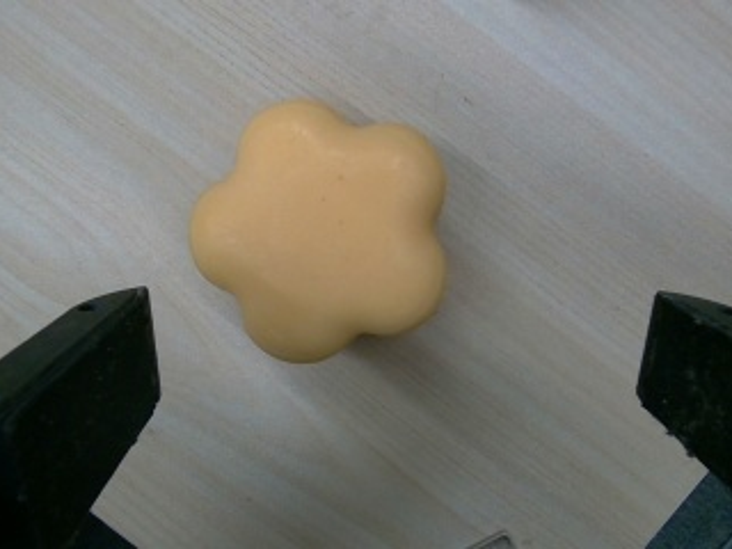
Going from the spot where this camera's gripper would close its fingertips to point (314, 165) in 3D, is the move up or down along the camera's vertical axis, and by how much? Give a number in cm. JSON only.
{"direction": "up", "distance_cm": 3.1}

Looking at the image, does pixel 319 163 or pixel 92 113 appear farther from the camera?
pixel 92 113

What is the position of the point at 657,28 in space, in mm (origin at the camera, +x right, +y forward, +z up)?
(83, 143, 70)

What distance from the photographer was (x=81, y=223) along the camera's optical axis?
0.154 metres

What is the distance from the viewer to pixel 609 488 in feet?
0.500

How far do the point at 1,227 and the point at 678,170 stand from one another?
0.208 m

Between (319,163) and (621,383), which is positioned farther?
(621,383)

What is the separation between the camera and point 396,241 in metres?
0.115

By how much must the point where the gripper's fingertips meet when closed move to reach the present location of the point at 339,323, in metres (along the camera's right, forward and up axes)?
(-0.012, 0.005, -0.005)

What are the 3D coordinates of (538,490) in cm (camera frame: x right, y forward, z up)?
(5.3, 15.3, -6.6)

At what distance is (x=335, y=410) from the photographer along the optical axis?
0.506 ft

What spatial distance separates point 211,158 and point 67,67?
54mm

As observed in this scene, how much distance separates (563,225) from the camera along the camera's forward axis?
148 mm

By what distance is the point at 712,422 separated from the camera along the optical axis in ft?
0.248

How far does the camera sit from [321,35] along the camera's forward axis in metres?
0.148

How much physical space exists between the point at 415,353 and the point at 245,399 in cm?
5.5

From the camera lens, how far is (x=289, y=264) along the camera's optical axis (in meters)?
0.115

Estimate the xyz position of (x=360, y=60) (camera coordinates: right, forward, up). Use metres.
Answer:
(-0.002, 0.148, 0.064)

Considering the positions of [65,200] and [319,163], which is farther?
[65,200]

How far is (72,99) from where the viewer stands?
0.499ft

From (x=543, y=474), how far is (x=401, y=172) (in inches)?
4.08

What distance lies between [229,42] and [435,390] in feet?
0.403

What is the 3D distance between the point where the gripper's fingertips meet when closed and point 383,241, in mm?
14

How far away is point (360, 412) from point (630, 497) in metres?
0.086

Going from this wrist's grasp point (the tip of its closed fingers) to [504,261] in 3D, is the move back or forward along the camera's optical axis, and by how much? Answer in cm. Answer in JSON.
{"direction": "forward", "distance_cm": 3.7}
